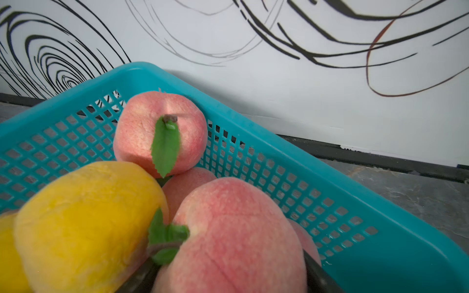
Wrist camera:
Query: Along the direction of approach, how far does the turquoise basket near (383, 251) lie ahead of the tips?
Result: 0.014 meters
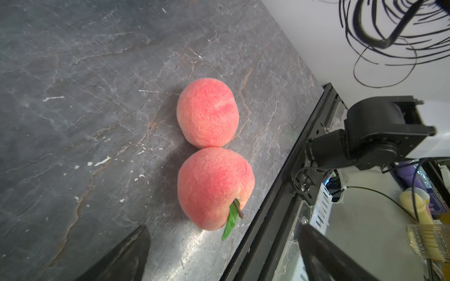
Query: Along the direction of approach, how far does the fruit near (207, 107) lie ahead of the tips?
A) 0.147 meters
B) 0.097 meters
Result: B
